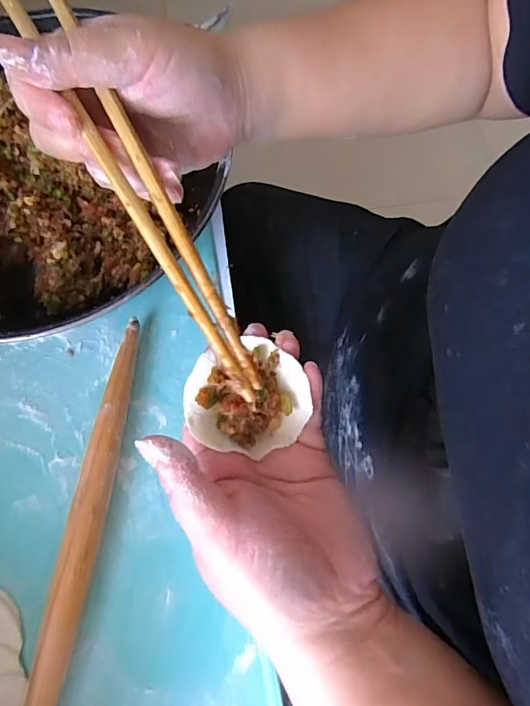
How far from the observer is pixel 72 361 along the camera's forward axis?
0.392 metres

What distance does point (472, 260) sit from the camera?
20.0cm

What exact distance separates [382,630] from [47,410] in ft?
0.991

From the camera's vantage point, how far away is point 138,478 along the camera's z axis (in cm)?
36.1

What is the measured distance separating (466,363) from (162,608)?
27.4 cm

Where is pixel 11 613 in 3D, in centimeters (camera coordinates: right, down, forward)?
(-18.1, 18.4, 33.6)

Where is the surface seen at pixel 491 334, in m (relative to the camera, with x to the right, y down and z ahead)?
(0.094, -0.009, 0.185)

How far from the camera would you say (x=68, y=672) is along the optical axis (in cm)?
31.5

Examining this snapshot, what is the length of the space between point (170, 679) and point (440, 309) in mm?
305

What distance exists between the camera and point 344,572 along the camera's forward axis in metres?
0.193

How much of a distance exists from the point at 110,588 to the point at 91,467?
0.085 metres

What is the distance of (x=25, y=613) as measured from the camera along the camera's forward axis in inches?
13.20

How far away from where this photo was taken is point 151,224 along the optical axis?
0.189m

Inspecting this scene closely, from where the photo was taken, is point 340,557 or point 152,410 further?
point 152,410

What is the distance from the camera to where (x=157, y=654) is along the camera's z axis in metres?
0.327

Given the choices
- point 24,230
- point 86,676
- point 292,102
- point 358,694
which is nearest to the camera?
point 358,694

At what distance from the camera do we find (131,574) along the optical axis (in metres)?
0.338

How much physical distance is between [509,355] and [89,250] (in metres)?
0.348

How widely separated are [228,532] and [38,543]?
24.2cm

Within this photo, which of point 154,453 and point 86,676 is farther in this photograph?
point 86,676

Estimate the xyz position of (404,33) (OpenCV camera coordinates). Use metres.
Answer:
(0.080, -0.184, 0.244)

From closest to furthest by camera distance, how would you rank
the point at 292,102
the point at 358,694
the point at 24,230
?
the point at 358,694 < the point at 292,102 < the point at 24,230

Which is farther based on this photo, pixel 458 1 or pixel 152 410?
pixel 152 410
